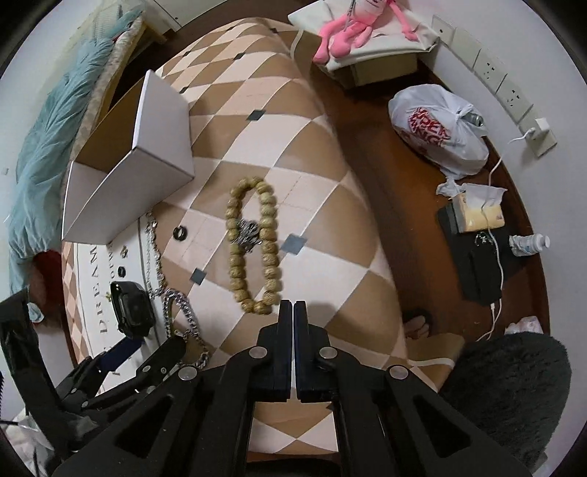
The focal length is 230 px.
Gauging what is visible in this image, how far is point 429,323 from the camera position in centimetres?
48.7

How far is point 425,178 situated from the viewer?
1.690 feet

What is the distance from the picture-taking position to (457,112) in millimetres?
345

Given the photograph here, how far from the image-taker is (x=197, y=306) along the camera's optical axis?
0.561 feet

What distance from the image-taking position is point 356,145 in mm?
580

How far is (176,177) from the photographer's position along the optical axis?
17.2cm

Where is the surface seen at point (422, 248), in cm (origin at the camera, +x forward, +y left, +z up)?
(51.0, -33.3, 0.3)

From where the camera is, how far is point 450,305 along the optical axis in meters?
0.473

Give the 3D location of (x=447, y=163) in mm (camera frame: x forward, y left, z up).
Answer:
(445, -396, 219)

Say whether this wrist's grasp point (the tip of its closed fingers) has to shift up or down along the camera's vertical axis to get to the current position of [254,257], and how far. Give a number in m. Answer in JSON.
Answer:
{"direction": "up", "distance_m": 0.031}

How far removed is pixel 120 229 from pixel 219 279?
163mm

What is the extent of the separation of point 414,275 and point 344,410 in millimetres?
547

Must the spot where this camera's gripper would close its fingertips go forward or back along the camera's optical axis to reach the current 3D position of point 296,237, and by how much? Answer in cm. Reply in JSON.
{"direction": "forward", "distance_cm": 2.2}

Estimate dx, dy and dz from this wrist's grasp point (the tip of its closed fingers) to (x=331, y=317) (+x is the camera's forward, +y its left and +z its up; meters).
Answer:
(0.010, -0.024, -0.007)

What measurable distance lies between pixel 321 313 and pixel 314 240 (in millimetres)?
47

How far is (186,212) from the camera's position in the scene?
0.602 feet

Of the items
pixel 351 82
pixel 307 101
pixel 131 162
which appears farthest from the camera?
pixel 351 82

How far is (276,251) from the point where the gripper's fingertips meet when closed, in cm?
4.5

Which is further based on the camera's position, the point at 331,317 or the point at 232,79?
the point at 232,79

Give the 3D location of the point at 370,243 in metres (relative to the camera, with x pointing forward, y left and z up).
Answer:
(0.142, -0.052, 0.004)

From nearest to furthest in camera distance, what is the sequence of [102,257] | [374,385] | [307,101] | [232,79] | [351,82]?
[374,385] → [307,101] → [232,79] → [102,257] → [351,82]

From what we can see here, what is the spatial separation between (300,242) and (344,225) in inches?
1.21

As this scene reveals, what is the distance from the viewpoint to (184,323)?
6.85 inches

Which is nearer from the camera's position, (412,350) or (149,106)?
(149,106)

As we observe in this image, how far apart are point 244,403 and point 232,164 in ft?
0.555

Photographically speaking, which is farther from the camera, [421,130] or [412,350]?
[421,130]

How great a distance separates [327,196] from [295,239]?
0.036 m
